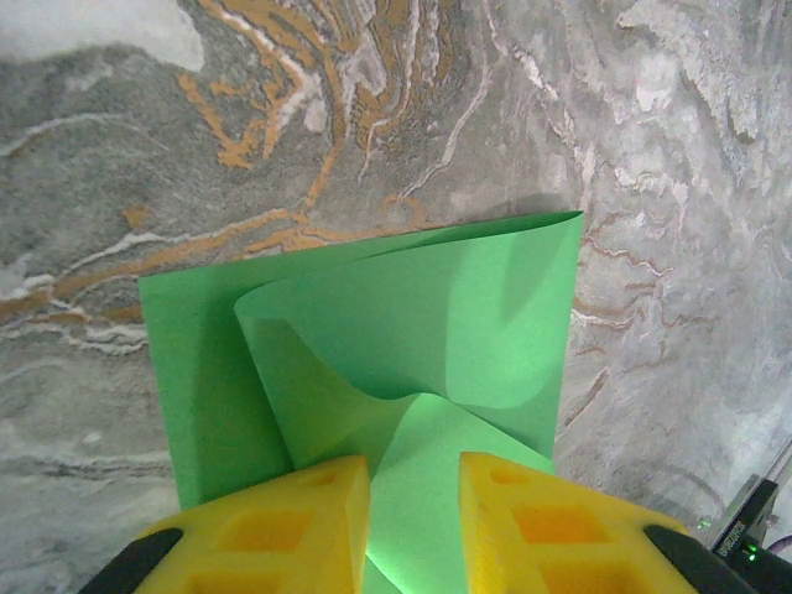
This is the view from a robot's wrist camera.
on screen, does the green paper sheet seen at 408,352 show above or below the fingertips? above
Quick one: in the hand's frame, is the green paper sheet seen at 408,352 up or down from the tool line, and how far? 2.3 cm up
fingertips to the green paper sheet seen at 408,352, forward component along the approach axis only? 0.9 cm
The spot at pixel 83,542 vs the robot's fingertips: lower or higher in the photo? lower
